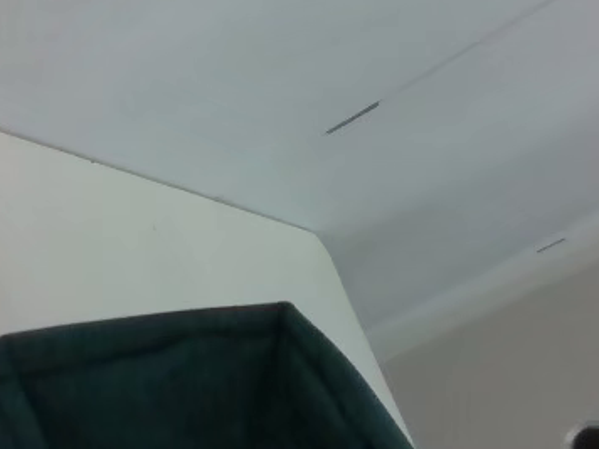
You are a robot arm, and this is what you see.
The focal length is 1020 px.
Q1. please estimate depth for the spot at pixel x=466, y=377
Measure in millimetres.
A1. ~1566 millimeters

Q2. Does the spot at pixel x=485, y=9 appear closer to the camera than the spot at pixel x=566, y=46 in this picture? True or false?
A2. True

Q3. Range to the spot at pixel x=532, y=216? Measure in millimetres.
A3. ~1149 millimeters

Q4. Tell me how far it is between the spot at pixel x=532, y=216 and the spot at pixel x=460, y=429. Measure in millimetres.
A4. ~528 millimeters

Q5. Work out how far the spot at pixel x=17, y=232 is from the camera's viewpoint. Measure in millimetres.
A5. ~532 millimeters

Q6. The spot at pixel x=460, y=429 — depth? Measure in millimetres.
A6. ~1567 millimeters

Q7. Can you tell how far the spot at pixel x=367, y=14 is from the camera? Measure in millimetres.
A7. ~585 millimeters

